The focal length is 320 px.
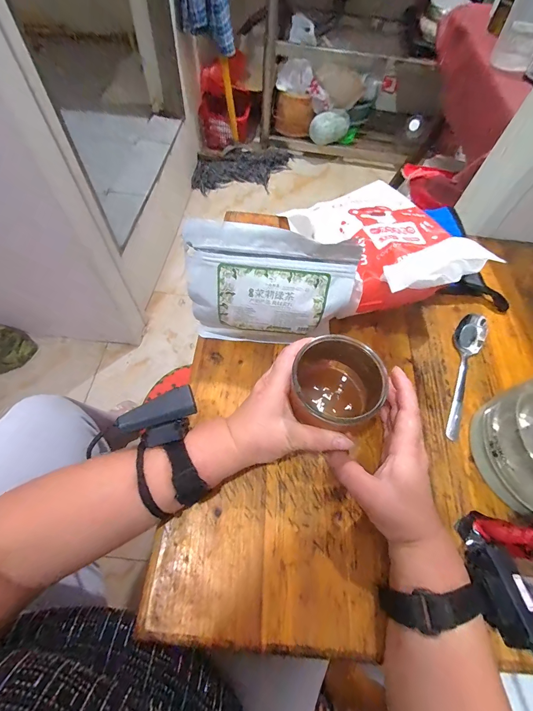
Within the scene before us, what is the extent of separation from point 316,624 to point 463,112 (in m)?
1.022

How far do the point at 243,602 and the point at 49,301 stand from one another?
116.6 centimetres

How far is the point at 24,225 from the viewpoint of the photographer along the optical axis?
901 mm

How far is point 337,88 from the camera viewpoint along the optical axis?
143.5 centimetres

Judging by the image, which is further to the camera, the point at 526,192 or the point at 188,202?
the point at 188,202

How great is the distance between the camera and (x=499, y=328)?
0.459m

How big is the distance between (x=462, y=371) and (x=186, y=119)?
1.416 meters

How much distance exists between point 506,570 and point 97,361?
102.6cm

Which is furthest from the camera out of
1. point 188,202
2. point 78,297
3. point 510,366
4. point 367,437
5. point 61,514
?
point 188,202

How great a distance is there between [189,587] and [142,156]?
54.40 inches

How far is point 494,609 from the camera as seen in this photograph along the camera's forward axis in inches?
10.13

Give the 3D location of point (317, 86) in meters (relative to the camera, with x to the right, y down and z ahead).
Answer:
(0.219, -1.149, 1.360)

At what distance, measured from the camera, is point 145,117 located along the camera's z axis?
1.178 m

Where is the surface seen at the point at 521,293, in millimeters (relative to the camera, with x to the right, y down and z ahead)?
(393, -96, 490)

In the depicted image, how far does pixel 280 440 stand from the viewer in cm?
29.7

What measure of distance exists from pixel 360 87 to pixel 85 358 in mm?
1631

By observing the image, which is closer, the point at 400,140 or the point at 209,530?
the point at 209,530

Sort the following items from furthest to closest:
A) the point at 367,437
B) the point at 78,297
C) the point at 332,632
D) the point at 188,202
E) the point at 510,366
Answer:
1. the point at 188,202
2. the point at 78,297
3. the point at 510,366
4. the point at 367,437
5. the point at 332,632

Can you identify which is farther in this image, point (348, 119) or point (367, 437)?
point (348, 119)

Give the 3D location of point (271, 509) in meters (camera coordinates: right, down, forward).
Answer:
(0.006, 0.159, 0.329)

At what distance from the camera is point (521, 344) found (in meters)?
0.444

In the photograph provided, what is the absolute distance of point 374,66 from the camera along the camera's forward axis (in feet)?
4.489

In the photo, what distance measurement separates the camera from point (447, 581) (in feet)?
0.846
